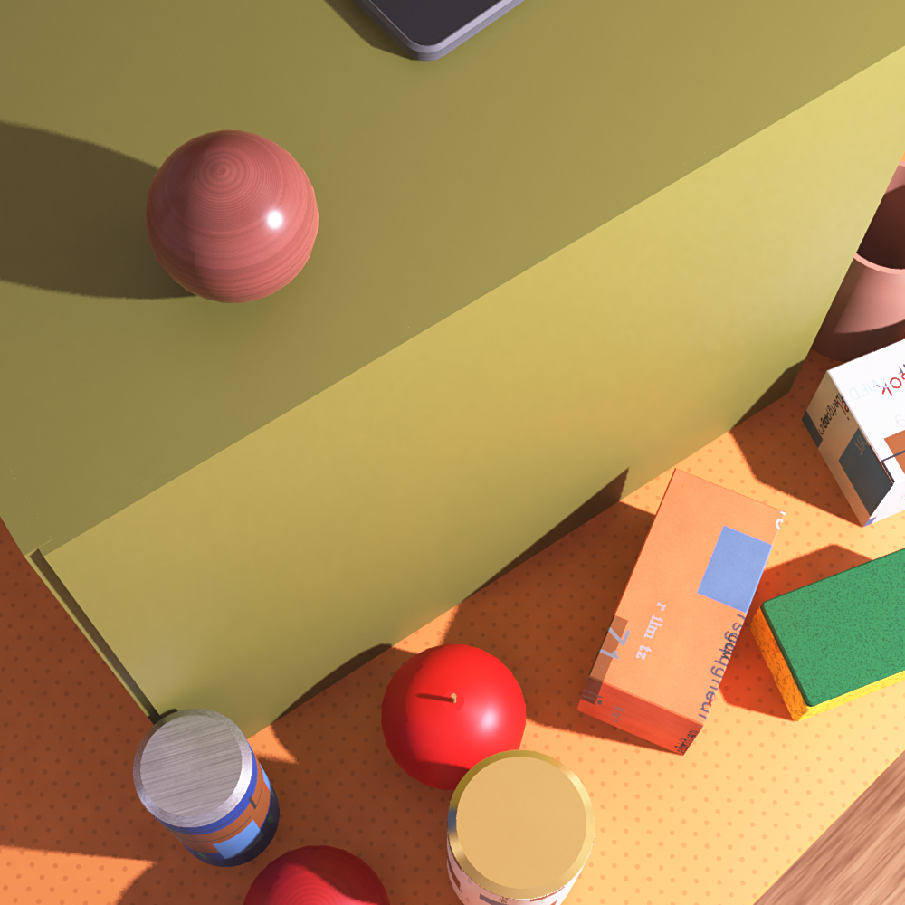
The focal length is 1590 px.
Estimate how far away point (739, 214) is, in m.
0.63
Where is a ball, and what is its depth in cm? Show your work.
Pixel: (232, 216)
Opposite edges: (145, 216), (318, 216)
Size in the image = 318 - 145 = 173 px
Physical size ≈ 5.6 cm
Depth = focal length × physical size / size in the image = 1590 × 5.6 / 173 = 51.5 cm
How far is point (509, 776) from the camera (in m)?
0.72
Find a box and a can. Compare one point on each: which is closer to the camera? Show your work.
Box: pixel (681, 612), depth ≈ 79.6 cm
Can: pixel (206, 786), depth ≈ 70.2 cm
Depths: 70.2 < 79.6
Answer: can
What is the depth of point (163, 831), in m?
0.83
